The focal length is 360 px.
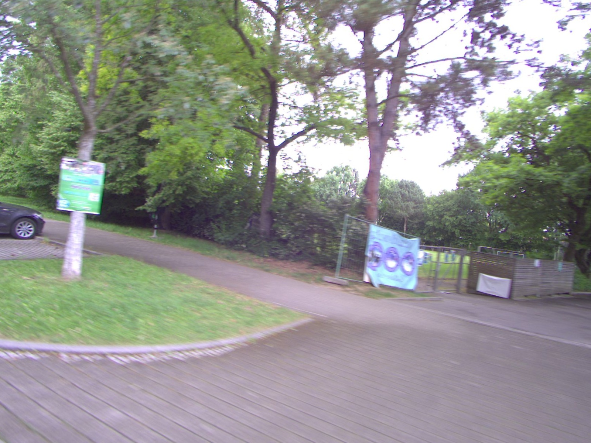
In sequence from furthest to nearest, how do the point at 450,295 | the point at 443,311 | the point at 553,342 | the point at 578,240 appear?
the point at 578,240 > the point at 450,295 > the point at 443,311 > the point at 553,342

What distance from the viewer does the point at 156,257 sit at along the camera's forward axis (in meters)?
10.0

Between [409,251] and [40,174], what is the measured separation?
21.0 metres

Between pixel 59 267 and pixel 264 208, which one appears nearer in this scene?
pixel 59 267

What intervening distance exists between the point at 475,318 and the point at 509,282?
7.38 metres

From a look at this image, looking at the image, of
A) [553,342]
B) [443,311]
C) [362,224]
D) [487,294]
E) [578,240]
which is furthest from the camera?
[578,240]

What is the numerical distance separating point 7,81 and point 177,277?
452 cm

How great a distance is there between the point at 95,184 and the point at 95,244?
561cm

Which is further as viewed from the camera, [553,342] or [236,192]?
[236,192]

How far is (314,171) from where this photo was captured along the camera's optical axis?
46.4ft

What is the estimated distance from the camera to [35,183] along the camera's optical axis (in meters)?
20.7

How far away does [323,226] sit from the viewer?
12206mm

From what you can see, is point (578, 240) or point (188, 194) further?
point (578, 240)

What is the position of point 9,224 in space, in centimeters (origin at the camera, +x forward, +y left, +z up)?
(1011, 785, -8)

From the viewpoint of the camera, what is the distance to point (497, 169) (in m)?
17.6

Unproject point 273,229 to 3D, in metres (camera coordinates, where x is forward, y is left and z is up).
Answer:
(14.04, 0.85, -0.31)

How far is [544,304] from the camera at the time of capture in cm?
1347

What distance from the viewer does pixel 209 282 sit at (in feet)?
25.6

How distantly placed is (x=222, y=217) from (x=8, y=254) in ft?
34.4

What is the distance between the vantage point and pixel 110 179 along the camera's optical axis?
52.2ft

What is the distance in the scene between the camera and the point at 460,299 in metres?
12.5

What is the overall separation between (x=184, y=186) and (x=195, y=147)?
6475 mm

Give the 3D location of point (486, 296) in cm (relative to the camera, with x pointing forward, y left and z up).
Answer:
(1453, -770, -291)
